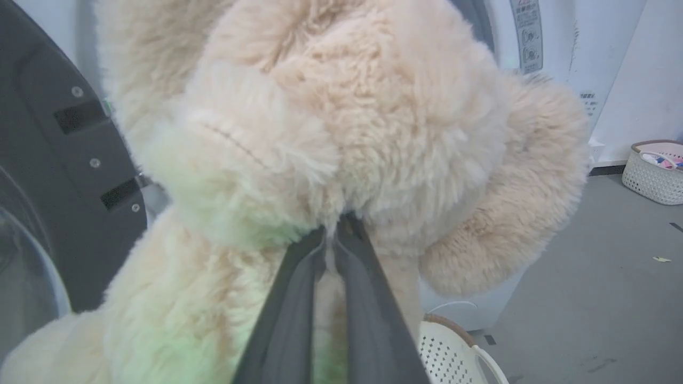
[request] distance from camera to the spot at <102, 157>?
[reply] about 218 millimetres
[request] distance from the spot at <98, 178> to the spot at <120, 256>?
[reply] about 78 millimetres
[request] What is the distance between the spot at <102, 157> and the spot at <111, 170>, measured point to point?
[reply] about 14 millimetres
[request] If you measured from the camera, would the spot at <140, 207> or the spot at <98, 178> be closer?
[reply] the spot at <98, 178>
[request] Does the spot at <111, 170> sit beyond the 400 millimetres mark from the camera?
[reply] no
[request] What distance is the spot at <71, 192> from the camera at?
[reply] about 198 millimetres
